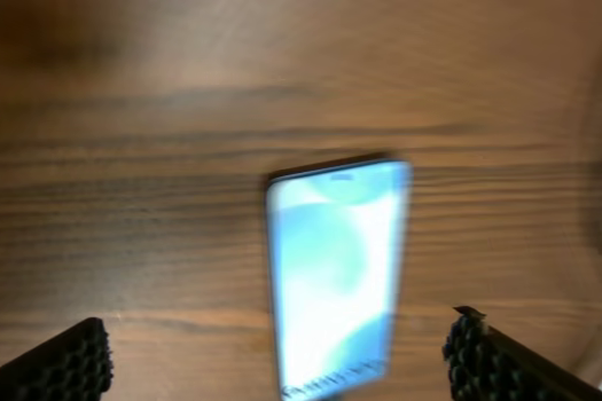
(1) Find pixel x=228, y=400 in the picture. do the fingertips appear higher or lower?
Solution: higher
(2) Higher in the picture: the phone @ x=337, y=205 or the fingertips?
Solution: the phone @ x=337, y=205
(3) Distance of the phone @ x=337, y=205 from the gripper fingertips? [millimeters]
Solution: 102 millimeters
